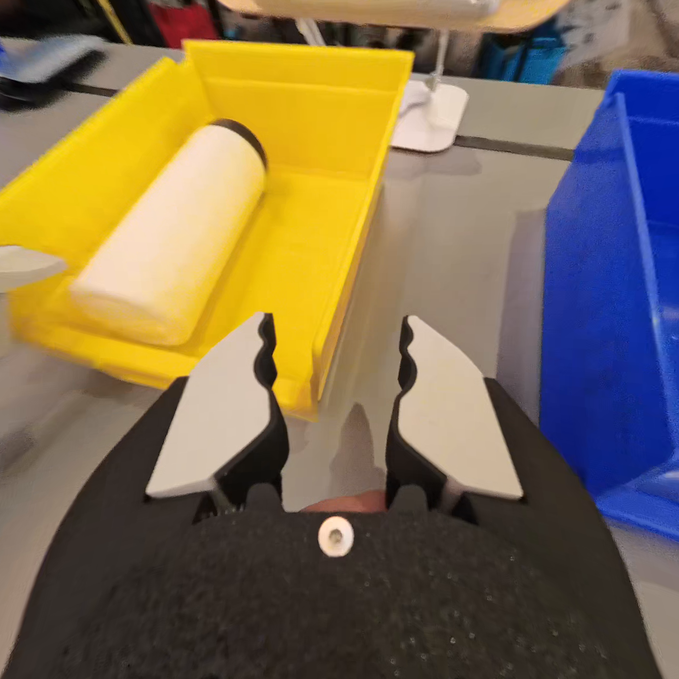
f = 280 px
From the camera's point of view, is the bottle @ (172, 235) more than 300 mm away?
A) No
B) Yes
A) No
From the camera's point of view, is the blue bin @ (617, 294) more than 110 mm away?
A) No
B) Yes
B) Yes
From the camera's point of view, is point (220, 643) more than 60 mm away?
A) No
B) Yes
A) No
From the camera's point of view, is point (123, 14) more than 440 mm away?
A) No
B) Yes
B) Yes
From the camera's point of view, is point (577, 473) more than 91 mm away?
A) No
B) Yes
B) Yes
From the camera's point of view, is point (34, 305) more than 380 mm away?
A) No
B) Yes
A) No
